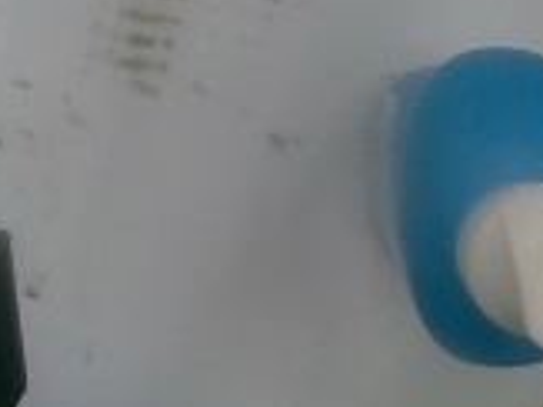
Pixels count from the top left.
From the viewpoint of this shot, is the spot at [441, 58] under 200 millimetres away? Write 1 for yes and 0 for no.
0
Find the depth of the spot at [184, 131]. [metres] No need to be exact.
0.35 metres or so.
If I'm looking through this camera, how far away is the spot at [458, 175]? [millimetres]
Maybe 175 millimetres.
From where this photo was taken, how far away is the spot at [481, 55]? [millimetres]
192 millimetres or so.
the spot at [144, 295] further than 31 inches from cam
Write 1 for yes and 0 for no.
0
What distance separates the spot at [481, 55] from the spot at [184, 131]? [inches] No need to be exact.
That's roughly 7 inches.
